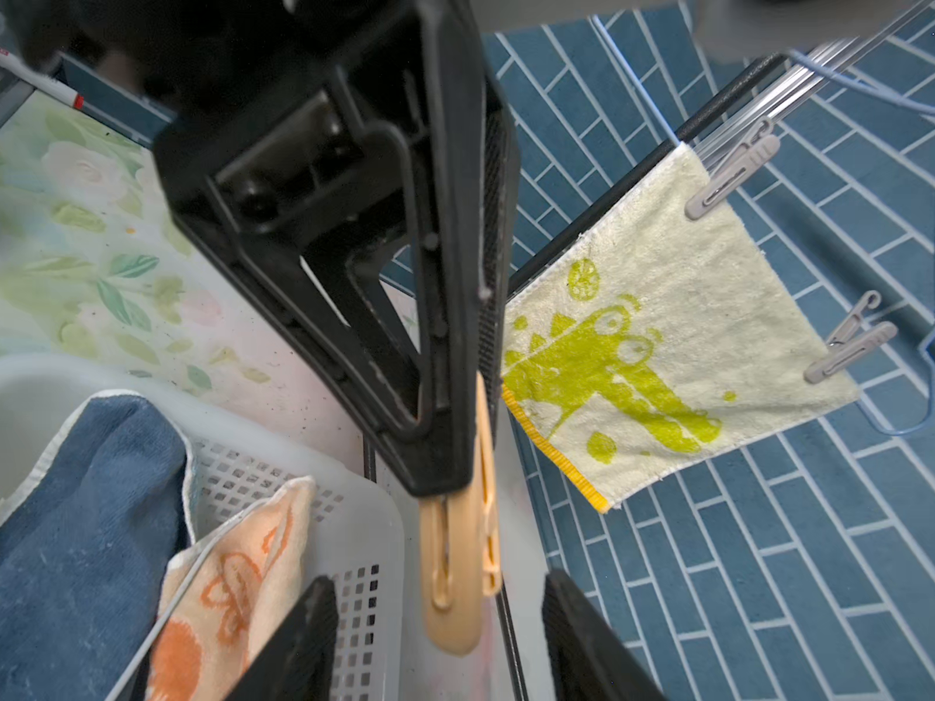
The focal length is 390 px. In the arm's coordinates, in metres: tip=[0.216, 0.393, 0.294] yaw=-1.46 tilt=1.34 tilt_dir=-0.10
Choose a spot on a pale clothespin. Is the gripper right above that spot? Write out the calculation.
Pale clothespin: pixel (758, 147)
Where the gripper would land: (168, 688)
Gap right in the image: about 0.143 m
Gap up in the image: about 0.247 m
Image right, in the arm's axes = (cos(yaw), sin(yaw)) = (cos(-1.46), sin(-1.46)) = (0.111, -0.994)
Image up, in the arm's axes = (-sin(yaw), cos(yaw)) = (0.994, 0.111)
Move = gap right * image right + gap up * image up = 0.143 * (0.111, -0.994) + 0.247 * (0.994, 0.111) = (0.261, -0.115) m
Target = tip + move = (0.216, 0.393) + (0.261, -0.115) = (0.477, 0.278) m
Length of the move = sqrt(0.261^2 + (-0.115)^2) = 0.285 m
Lined up (within 0.02 m)? 0.285 >= 0.02, so no
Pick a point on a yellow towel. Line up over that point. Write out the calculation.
Yellow towel: pixel (660, 339)
Where the gripper would land: (168, 688)
Gap right in the image: about 0.215 m
Gap up in the image: about 0.218 m
Image right, in the arm's axes = (cos(yaw), sin(yaw)) = (cos(-1.46), sin(-1.46)) = (0.111, -0.994)
Image up, in the arm's axes = (-sin(yaw), cos(yaw)) = (0.994, 0.111)
Move = gap right * image right + gap up * image up = 0.215 * (0.111, -0.994) + 0.218 * (0.994, 0.111) = (0.241, -0.190) m
Target = tip + move = (0.216, 0.393) + (0.241, -0.190) = (0.457, 0.203) m
Length of the move = sqrt(0.241^2 + (-0.190)^2) = 0.307 m
Already lined up (within 0.02 m)? 0.307 >= 0.02, so no
